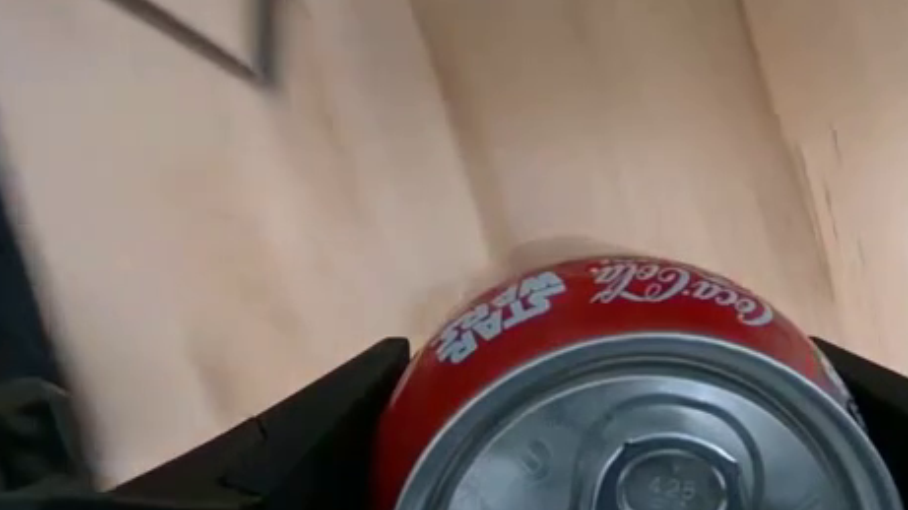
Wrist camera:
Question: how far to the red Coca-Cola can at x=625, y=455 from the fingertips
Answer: 38 mm

